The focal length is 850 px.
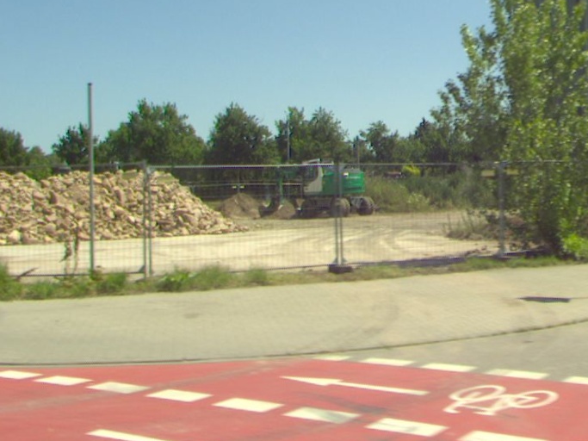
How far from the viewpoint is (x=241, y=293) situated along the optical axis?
13.9 meters

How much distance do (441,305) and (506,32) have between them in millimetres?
8197

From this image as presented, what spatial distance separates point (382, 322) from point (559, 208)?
27.9 ft

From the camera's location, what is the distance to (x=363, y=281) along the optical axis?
1494cm

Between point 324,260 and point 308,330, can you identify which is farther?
point 324,260

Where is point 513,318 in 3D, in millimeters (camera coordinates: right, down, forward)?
(2785, 1198, 10482)

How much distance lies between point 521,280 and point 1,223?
63.3 ft

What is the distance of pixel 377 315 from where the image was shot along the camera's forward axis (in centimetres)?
1112

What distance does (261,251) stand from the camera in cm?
2256

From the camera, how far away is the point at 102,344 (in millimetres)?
9869

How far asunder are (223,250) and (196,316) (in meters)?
12.0

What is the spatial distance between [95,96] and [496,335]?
8.00 meters

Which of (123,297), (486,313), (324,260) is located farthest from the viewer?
(324,260)

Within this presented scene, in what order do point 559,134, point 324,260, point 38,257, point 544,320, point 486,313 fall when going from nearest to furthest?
point 544,320 < point 486,313 < point 559,134 < point 324,260 < point 38,257

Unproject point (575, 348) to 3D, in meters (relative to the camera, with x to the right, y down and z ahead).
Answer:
(2.85, 1.25, 8.28)

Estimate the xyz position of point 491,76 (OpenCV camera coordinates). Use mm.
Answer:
(4403, -3096, 18392)

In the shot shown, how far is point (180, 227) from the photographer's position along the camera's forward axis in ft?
103

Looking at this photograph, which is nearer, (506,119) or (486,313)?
(486,313)

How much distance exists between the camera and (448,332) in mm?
9627

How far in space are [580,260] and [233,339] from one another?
9.63 m

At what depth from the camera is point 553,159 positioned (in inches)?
714

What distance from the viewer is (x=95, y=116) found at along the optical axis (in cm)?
1441

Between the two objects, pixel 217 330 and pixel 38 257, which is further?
pixel 38 257
